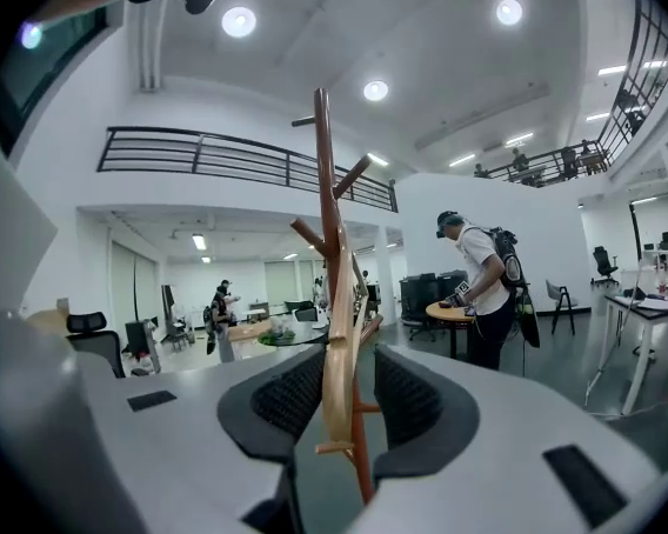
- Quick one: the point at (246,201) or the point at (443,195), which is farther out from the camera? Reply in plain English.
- Probably the point at (443,195).
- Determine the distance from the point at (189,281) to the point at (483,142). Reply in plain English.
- Just about 12.02 m.
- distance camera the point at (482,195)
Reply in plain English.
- It's roughly 2.95 m from the lens.
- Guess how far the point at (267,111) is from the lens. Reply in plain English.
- The point at (267,111) sits about 3.04 m away.
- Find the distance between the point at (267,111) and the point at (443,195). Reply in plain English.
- I'd say 4.56 m.
